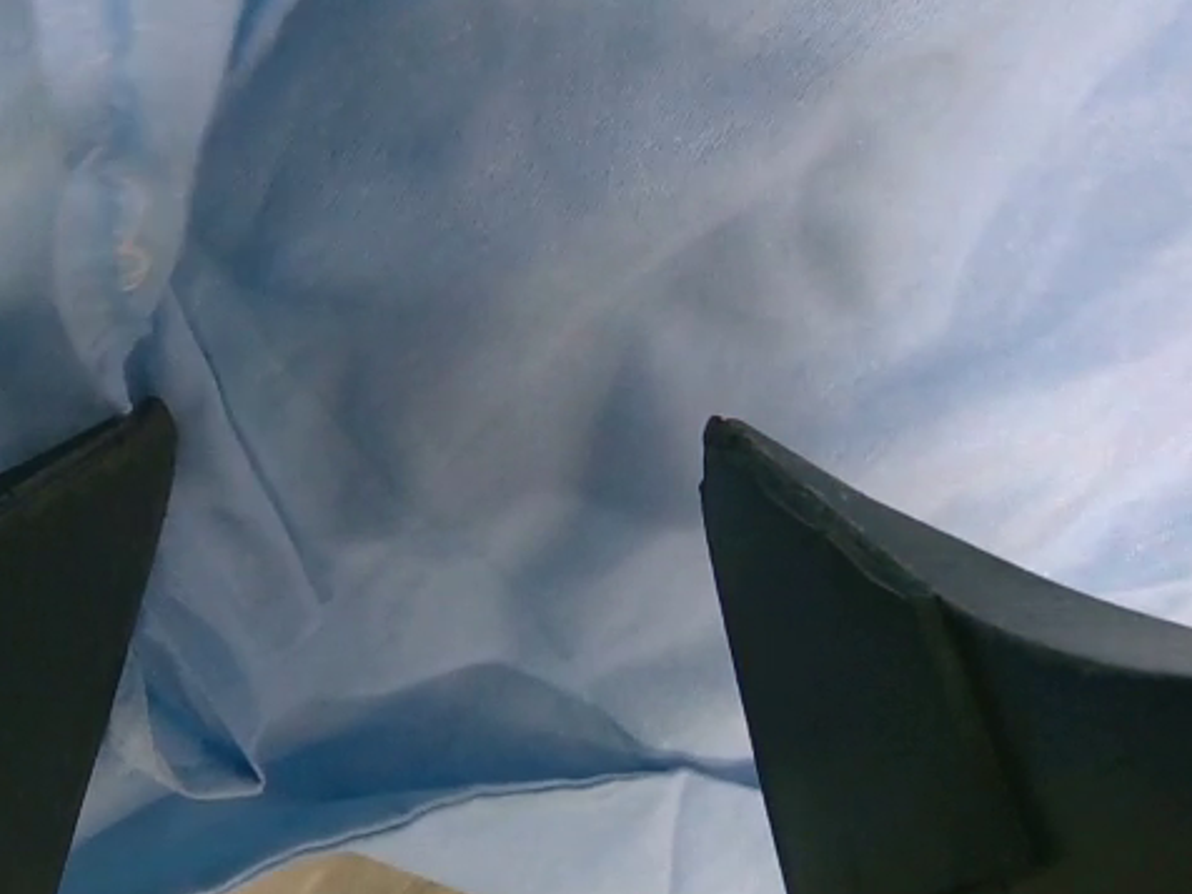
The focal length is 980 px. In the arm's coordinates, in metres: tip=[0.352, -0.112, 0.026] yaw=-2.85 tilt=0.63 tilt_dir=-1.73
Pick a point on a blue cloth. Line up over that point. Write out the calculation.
Blue cloth: at (459, 98)
Where the gripper would land: (404, 391)
Gap right in the picture: about 0.009 m
Gap up in the picture: about 0.048 m
Picture right, in the arm's axes = (cos(yaw), sin(yaw)) = (cos(-2.85), sin(-2.85)) = (-0.958, -0.287)
Picture up, in the arm's axes = (-sin(yaw), cos(yaw)) = (0.287, -0.958)
Move = gap right * picture right + gap up * picture up = 0.009 * (-0.958, -0.287) + 0.048 * (0.287, -0.958) = (0.005, -0.049) m
Goal = tip + move = (0.352, -0.112) + (0.005, -0.049) = (0.357, -0.161) m
Distance to move = sqrt(0.005^2 + (-0.049)^2) = 0.049 m
Lined up before moving (within 0.02 m)? 0.049 >= 0.02, so no
